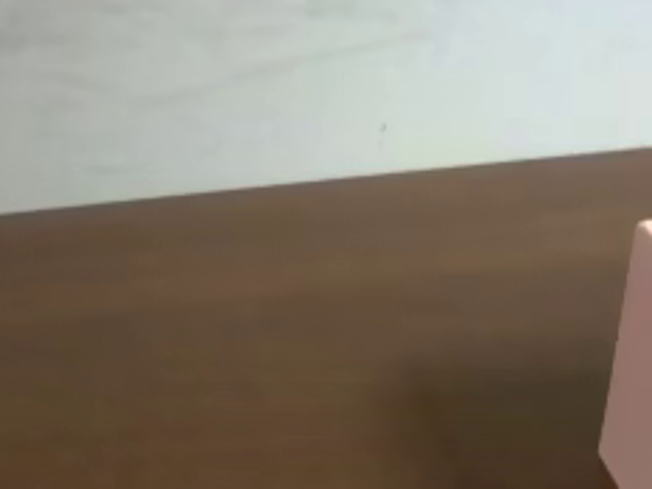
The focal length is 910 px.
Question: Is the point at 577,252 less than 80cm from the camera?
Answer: yes

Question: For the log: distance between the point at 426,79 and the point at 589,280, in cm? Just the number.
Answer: 18.8

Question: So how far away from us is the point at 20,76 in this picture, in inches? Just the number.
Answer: 22.4

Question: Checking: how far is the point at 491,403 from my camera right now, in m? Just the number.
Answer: 0.405

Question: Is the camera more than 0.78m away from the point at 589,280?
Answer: no

